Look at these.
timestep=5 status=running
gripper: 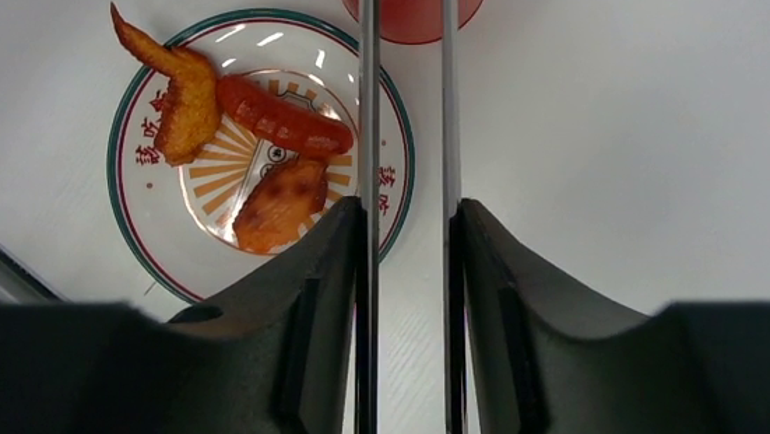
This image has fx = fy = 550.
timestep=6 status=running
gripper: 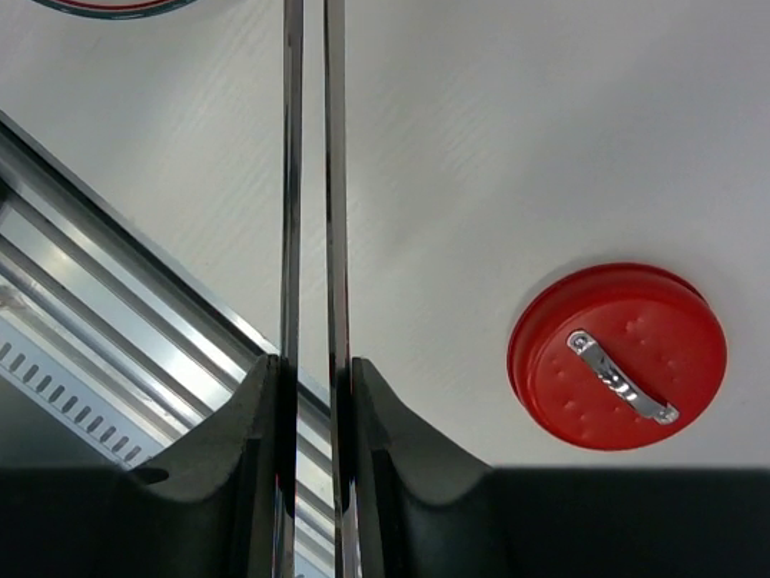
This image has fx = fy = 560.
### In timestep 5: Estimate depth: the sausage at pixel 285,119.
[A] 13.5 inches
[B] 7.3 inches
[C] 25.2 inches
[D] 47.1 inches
A

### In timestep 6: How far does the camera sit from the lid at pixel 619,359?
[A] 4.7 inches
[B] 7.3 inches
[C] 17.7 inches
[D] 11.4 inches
D

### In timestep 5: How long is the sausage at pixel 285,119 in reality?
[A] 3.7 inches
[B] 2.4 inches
A

